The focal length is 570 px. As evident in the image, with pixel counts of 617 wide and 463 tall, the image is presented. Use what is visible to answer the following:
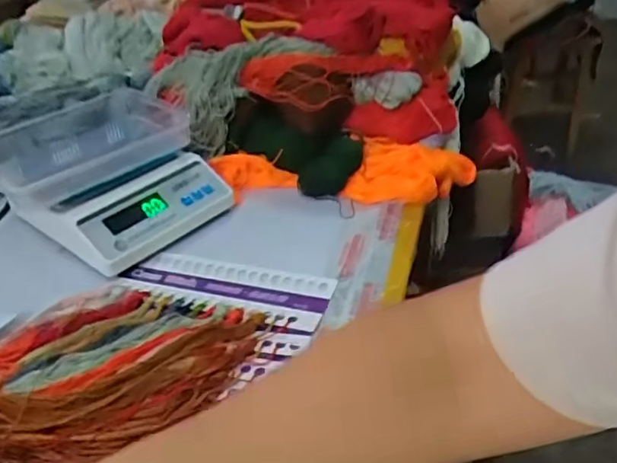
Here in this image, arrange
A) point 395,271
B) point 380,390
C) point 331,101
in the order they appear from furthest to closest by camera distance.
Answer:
point 331,101, point 395,271, point 380,390

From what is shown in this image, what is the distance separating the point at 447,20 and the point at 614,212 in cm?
59.7

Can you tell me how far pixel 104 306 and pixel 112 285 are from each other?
4.6 centimetres

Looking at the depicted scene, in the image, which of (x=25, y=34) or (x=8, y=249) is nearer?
(x=8, y=249)

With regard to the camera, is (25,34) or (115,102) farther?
(25,34)

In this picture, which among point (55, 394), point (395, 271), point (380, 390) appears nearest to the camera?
point (380, 390)

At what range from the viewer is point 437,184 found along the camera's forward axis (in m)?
0.720

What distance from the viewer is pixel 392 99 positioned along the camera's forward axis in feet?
2.489

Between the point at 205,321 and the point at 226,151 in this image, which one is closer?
the point at 205,321

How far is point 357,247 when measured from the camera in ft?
2.155

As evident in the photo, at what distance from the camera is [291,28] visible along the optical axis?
812 mm

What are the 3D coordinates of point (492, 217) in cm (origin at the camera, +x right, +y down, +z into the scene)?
(38.3, -2.9, 119.4)

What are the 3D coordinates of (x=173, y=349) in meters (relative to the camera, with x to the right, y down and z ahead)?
(-0.118, 0.103, 0.502)

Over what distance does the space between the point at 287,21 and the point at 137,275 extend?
415mm

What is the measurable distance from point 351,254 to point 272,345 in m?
0.160

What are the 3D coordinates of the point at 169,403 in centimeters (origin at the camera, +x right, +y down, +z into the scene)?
(-11.2, 13.8, 46.2)

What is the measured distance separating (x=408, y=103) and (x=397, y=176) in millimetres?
111

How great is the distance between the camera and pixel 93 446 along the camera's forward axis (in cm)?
42.6

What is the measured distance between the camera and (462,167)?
745 mm

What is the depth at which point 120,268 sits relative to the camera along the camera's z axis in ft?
2.062

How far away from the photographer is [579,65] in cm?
189.4

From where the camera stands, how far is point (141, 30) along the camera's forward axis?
3.624ft

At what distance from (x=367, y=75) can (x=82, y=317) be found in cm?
47.1
